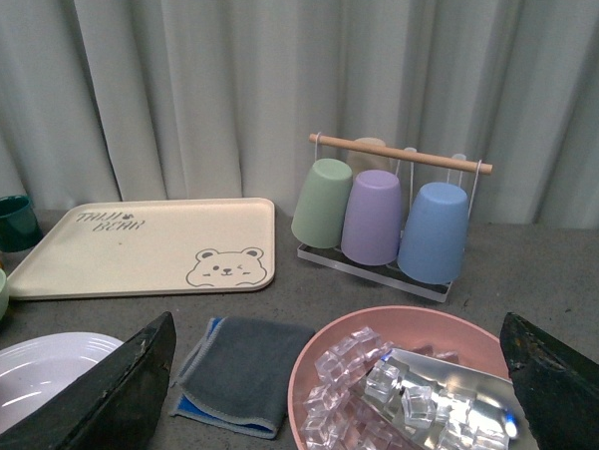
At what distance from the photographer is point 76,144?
0.69 meters

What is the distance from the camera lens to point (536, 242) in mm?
671

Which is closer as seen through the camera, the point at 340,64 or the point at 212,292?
the point at 212,292

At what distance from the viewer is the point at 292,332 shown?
462 mm

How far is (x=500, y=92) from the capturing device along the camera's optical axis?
67.2 cm

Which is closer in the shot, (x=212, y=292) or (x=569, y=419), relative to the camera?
(x=569, y=419)

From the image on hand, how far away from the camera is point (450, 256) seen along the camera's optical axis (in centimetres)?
47.1

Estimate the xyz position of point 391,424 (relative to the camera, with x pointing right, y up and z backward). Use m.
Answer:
(0.068, -0.148, -0.290)

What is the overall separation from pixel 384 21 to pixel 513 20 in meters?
0.20

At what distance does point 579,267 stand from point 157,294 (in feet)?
2.08

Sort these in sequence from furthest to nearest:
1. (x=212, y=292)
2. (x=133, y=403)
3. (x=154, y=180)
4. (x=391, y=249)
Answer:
(x=154, y=180), (x=212, y=292), (x=391, y=249), (x=133, y=403)

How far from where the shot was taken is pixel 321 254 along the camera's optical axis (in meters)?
0.61

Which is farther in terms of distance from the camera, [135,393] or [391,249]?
[391,249]

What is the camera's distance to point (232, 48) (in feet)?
2.07

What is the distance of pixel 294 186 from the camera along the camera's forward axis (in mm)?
722

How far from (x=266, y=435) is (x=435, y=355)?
0.572 ft

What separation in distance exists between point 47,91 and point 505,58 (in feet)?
2.43

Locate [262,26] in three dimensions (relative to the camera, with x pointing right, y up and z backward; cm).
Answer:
(-5.6, 29.9, -60.1)

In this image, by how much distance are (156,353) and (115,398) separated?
16 mm

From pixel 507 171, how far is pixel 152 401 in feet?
2.50

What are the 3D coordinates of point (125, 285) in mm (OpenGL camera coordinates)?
(-249, -87, -562)

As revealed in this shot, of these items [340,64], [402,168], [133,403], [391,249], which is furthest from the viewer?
[340,64]

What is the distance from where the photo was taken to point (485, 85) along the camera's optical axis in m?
0.62
